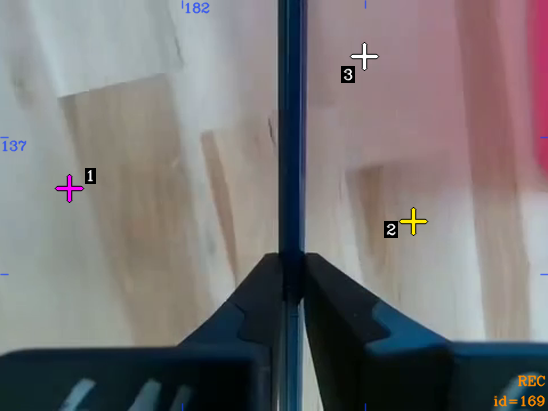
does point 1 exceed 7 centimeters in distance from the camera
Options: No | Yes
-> Yes
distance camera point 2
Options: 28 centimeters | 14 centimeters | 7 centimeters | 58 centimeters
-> 14 centimeters
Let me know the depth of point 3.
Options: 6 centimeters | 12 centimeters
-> 12 centimeters
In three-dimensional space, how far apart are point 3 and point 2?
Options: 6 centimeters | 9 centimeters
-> 6 centimeters
